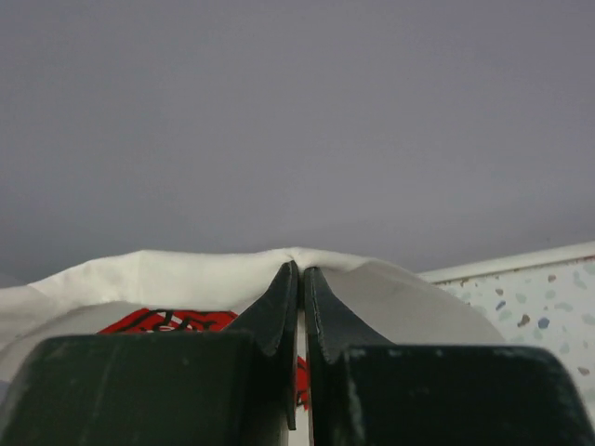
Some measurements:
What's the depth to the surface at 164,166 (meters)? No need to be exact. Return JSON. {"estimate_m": 0.41}
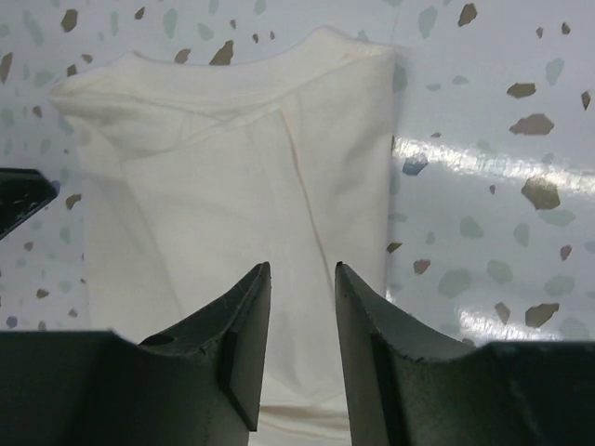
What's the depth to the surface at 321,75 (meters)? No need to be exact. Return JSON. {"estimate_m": 0.23}
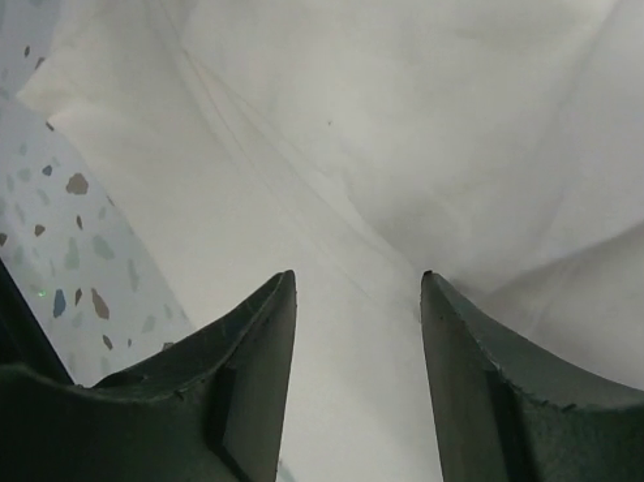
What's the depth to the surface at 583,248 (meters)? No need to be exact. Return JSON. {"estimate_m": 0.16}
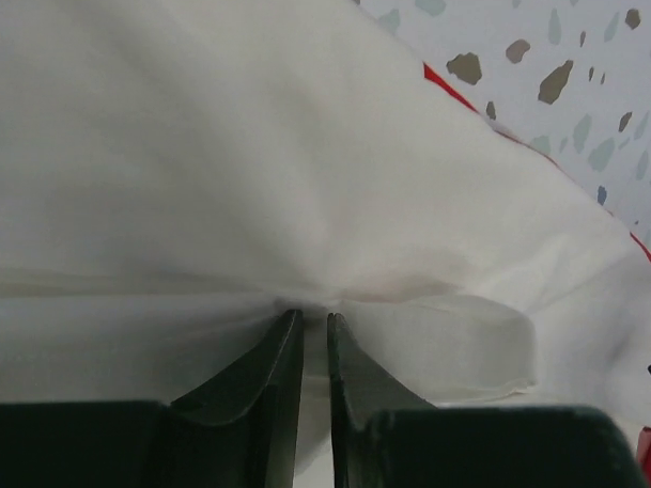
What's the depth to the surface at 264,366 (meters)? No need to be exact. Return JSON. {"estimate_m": 0.09}
